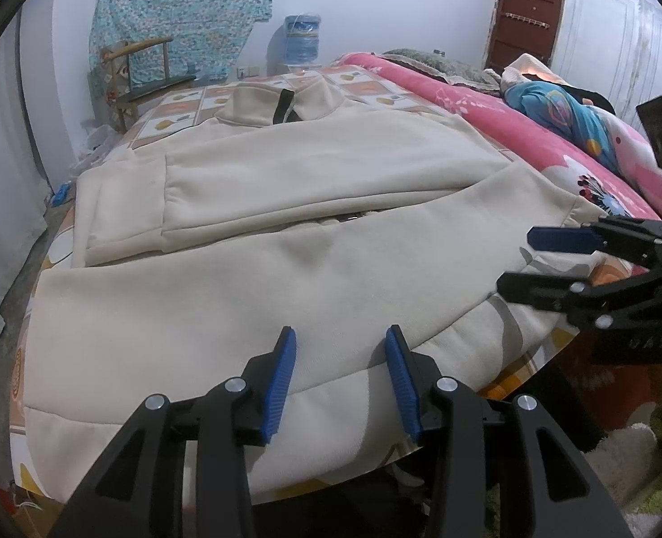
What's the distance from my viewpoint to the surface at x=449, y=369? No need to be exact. ~112 millimeters
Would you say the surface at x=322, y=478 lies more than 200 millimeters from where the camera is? Nope
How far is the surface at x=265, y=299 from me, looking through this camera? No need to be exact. ~140 millimeters
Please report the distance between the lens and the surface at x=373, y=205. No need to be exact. ~198 millimeters
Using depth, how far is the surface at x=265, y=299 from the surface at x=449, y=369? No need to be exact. ~98 millimeters
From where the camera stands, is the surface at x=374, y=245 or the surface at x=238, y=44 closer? The surface at x=374, y=245
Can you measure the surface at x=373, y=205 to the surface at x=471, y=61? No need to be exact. ~3084 millimeters
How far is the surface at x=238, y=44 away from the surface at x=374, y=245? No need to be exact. ~2142 millimeters
